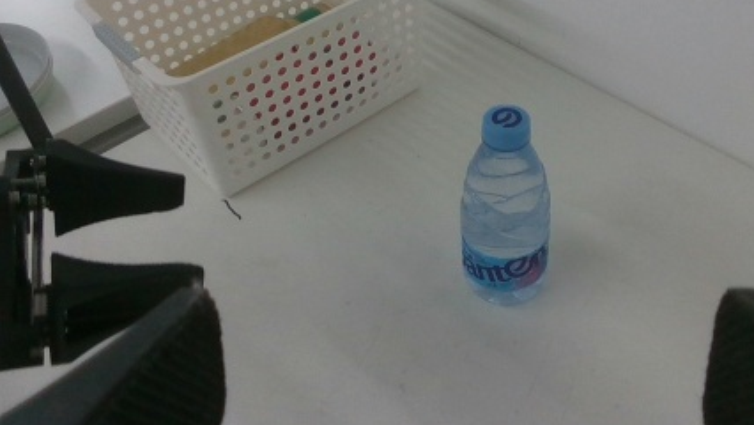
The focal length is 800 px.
- Can you tell me the distance from the gripper's fingers to the bottle at column 507, row 208 (centimeters)?
- ~41.2 cm
